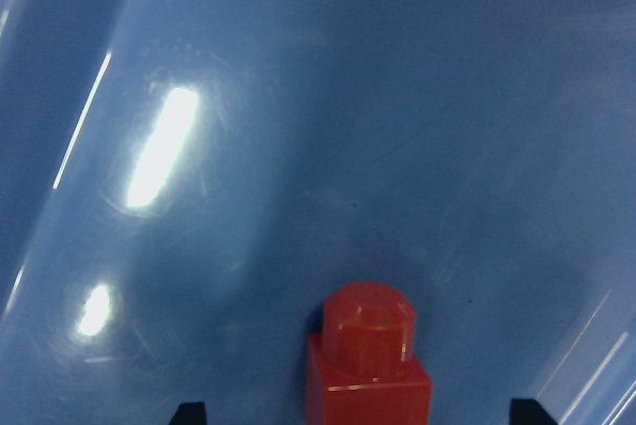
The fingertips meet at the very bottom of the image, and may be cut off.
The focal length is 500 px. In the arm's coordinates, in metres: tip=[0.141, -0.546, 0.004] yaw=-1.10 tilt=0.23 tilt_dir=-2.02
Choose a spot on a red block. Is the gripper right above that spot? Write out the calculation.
Red block: pixel (368, 401)
Where the gripper would land: (354, 411)
Error right in the picture ~ 0.001 m
Error up in the picture ~ 0.014 m
Picture right, in the arm's axes = (cos(yaw), sin(yaw)) = (cos(-1.10), sin(-1.10)) = (0.454, -0.891)
Picture up, in the arm's axes = (-sin(yaw), cos(yaw)) = (0.891, 0.454)
Move = error right * picture right + error up * picture up = 0.001 * (0.454, -0.891) + 0.014 * (0.891, 0.454) = (0.013, 0.005) m
Goal = tip + move = (0.141, -0.546) + (0.013, 0.005) = (0.154, -0.541) m
Distance to move = sqrt(0.013**2 + 0.005**2) = 0.014 m
Lined up (within 0.02 m)? 0.014 < 0.02, so yes
